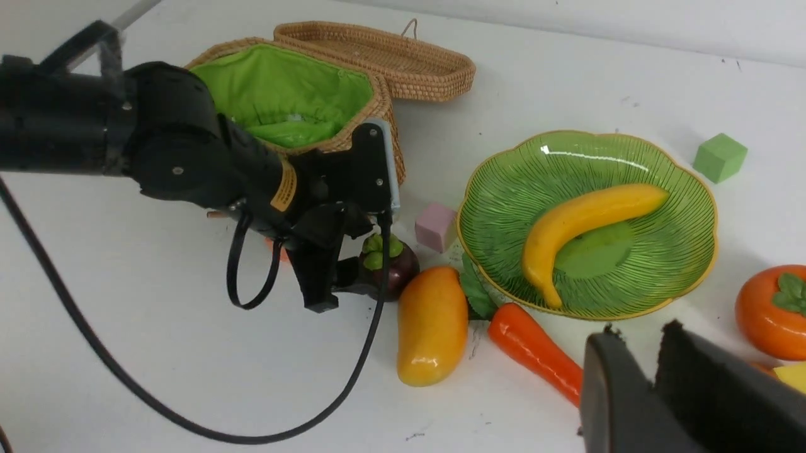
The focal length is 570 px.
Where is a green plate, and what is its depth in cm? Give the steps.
Position in the image: (639, 262)
Edge pixels: (457, 216), (715, 234)
Size in pixels = sqrt((715 - 457)^2 + (234 - 216)^2) = 259 px
Actual size: about 24.2 cm
Distance from the camera = focal length * actual size / size in pixels = 570 * 24.2 / 259 = 53.3 cm
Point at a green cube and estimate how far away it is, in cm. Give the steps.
Position in the image: (720, 153)
Edge pixels: (699, 146), (739, 170)
Size in pixels = sqrt((739 - 699)^2 + (170 - 146)^2) = 47 px
Actual size: about 5.1 cm
Distance from the camera = focal length * actual size / size in pixels = 570 * 5.1 / 47 = 61.9 cm
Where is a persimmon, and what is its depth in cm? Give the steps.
Position in the image: (771, 299)
Edge pixels: (770, 268), (770, 355)
Size in pixels = 355 - 268 = 87 px
Actual size: about 7.4 cm
Distance from the camera = focal length * actual size / size in pixels = 570 * 7.4 / 87 = 48.5 cm
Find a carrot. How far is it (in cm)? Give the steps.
Position in the image: (516, 332)
Edge pixels: (527, 368), (553, 342)
Size in pixels = sqrt((553 - 527)^2 + (368 - 342)^2) = 37 px
Actual size: about 3.2 cm
Distance from the camera = focal length * actual size / size in pixels = 570 * 3.2 / 37 = 49.3 cm
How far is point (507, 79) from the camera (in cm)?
79.4
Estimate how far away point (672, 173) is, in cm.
59.2
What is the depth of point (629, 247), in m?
0.583
